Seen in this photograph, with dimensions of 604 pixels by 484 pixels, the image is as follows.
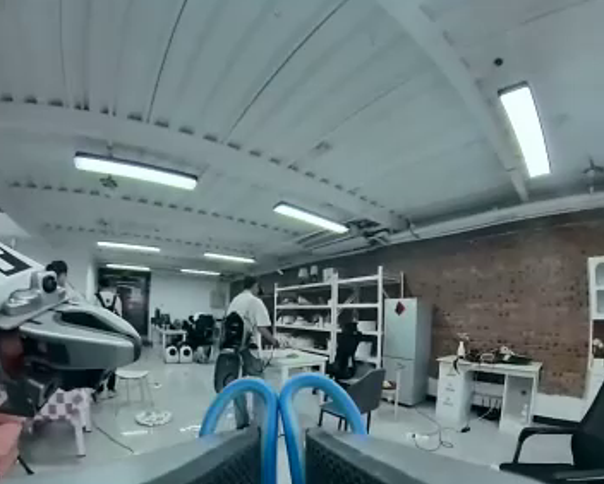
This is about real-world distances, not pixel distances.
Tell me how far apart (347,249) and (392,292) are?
1463mm

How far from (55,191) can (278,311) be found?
533.8cm

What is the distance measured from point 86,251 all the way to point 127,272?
1.36 metres

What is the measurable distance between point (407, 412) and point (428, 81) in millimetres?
3858

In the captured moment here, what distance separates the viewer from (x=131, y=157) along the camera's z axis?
2.82 m

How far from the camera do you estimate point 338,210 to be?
14.687ft

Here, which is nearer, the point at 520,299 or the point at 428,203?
the point at 520,299

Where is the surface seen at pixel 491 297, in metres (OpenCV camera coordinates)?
(2.814, 0.695, 3.364)

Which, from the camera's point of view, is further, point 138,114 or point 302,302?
point 302,302

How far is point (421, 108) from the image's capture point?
224.7 centimetres

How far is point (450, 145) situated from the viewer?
8.729ft

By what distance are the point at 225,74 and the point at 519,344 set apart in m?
4.57

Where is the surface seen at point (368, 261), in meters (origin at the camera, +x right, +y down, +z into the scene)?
(1.374, 0.384, 5.368)

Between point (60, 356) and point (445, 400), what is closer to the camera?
point (60, 356)

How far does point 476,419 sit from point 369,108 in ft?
12.96

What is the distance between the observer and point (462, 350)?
11.235ft

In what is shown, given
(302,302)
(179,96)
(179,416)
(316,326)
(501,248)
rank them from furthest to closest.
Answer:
(302,302), (316,326), (501,248), (179,416), (179,96)

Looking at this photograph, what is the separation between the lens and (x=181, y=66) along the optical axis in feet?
5.96

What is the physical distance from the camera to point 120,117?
222.0 cm

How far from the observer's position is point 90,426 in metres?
1.76

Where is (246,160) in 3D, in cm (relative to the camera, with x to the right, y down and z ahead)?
(-62.9, -95.8, 300.1)

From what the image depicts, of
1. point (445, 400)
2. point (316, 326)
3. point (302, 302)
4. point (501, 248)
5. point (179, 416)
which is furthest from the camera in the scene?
point (302, 302)

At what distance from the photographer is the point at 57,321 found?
17.0cm
